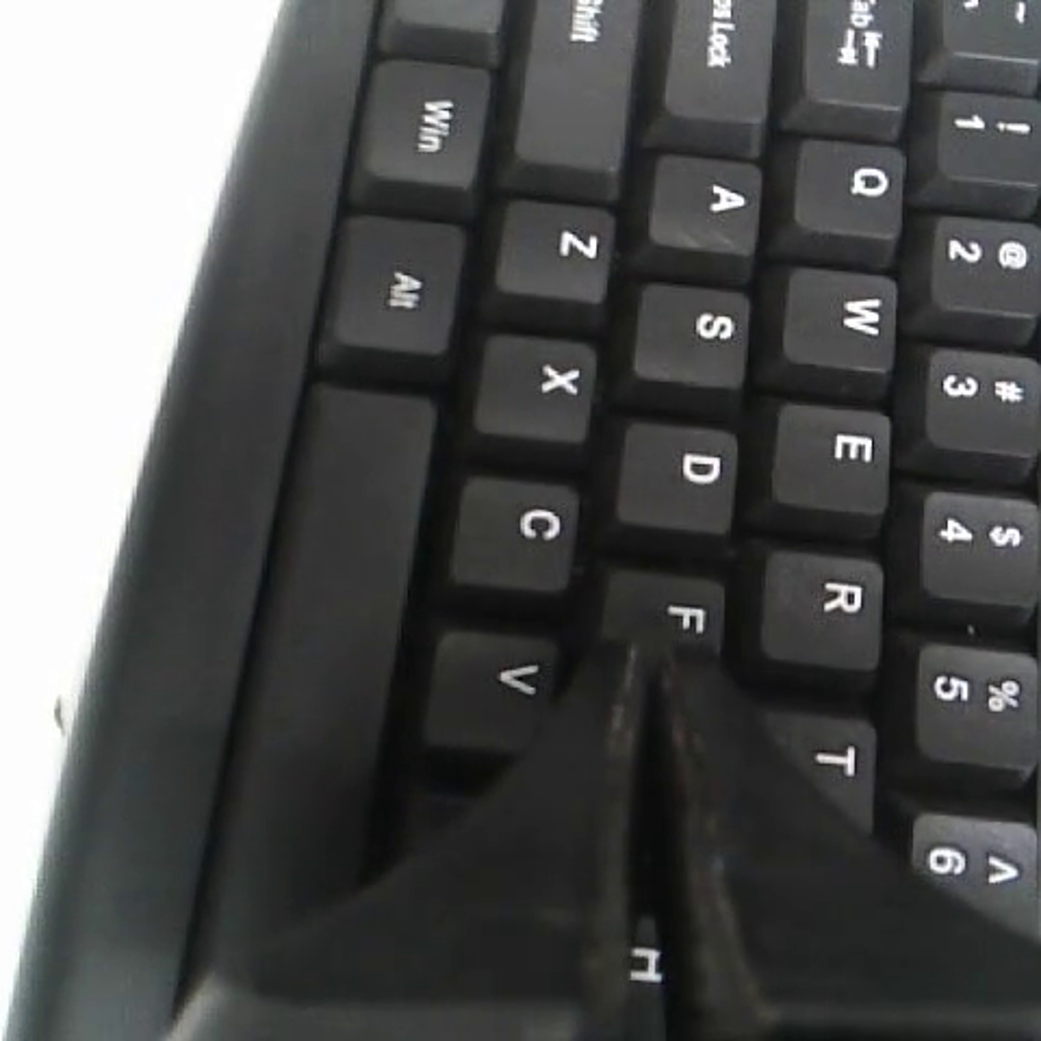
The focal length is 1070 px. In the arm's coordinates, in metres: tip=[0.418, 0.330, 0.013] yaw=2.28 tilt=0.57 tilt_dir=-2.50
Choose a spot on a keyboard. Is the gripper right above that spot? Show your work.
Keyboard: at (803, 341)
Where the gripper would land: (645, 773)
Gap right in the picture: about 0.019 m
Gap up in the picture: about 0.055 m
Picture right, in the arm's axes = (cos(yaw), sin(yaw)) = (cos(2.28), sin(2.28)) = (-0.651, 0.759)
Picture up, in the arm's axes = (-sin(yaw), cos(yaw)) = (-0.759, -0.651)
Move = gap right * picture right + gap up * picture up = 0.019 * (-0.651, 0.759) + 0.055 * (-0.759, -0.651) = (-0.054, -0.021) m
Goal = tip + move = (0.418, 0.330) + (-0.054, -0.021) = (0.364, 0.309) m
Length of the move = sqrt((-0.054)^2 + (-0.021)^2) = 0.058 m
Lined up (within 0.02 m)? 0.058 >= 0.02, so no
